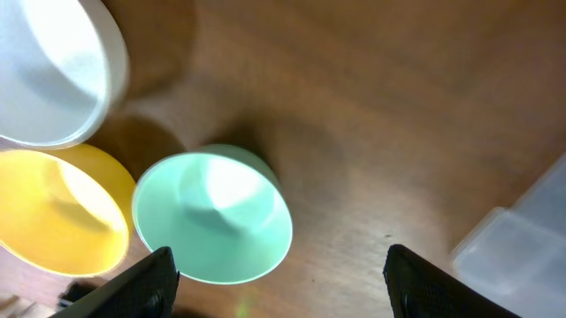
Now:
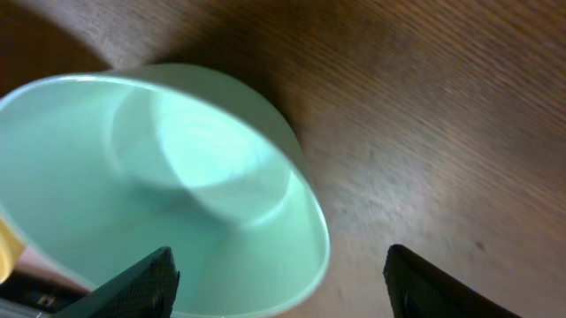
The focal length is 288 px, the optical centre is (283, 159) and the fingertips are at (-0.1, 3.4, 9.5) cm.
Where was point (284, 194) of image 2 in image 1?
[272, 210]
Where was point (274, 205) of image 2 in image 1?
[266, 217]
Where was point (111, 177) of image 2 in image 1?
[174, 205]
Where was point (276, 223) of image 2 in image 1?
[267, 228]
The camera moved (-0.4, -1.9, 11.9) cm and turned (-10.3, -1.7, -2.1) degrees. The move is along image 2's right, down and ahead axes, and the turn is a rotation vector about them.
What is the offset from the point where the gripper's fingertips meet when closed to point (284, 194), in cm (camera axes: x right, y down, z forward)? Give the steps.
In image 1: (272, 210)
Lens distortion: small
Without the rotation = (272, 210) rotated by (10.3, 1.7, 2.1) degrees = (280, 157)
Parallax in y = 157 - 194 = -37 px
Pixels from centre = 157 - 159 = -2 px
Depth = (focal length * move down - pixels from centre * move ahead) / parallax = (288 * (-1.9) - (-2) * 11.9) / (-37) = (-547.2 - (-23.8)) / (-37) = -523.4 / (-37) = 14.1 cm
Right of the camera = (x - centre x) * depth / focal length = (284 - 283) * 14.1 / 288 = 0.0 cm
Down from the camera = (y - centre y) * depth / focal length = (194 - 159) * 14.1 / 288 = 1.7 cm
From the fingertips = (right, down, depth) - fingertips = (0.0, 1.7, 14.1) - (-0.1, 3.4, 9.5) = (0.1, -1.7, 4.6) cm
Is that point where the fingertips would close? no
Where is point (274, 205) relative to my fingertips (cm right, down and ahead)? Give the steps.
In image 1: (266, 217)
Lens distortion: small
Without the rotation = (266, 217) rotated by (10.3, 1.7, 2.1) degrees = (274, 164)
Parallax in y = 164 - 205 = -41 px
Pixels from centre = 164 - 159 = 5 px
Depth = (focal length * move down - pixels from centre * move ahead) / parallax = (288 * (-1.9) - 5 * 11.9) / (-41) = (-547.2 - 59.5) / (-41) = -606.7 / (-41) = 14.8 cm
Right of the camera = (x - centre x) * depth / focal length = (274 - 283) * 14.8 / 288 = -0.5 cm
Down from the camera = (y - centre y) * depth / focal length = (205 - 159) * 14.8 / 288 = 2.4 cm
From the fingertips = (right, down, depth) - fingertips = (-0.5, 2.4, 14.8) - (-0.1, 3.4, 9.5) = (-0.4, -1.0, 5.3) cm
Is that point where the fingertips would close? no
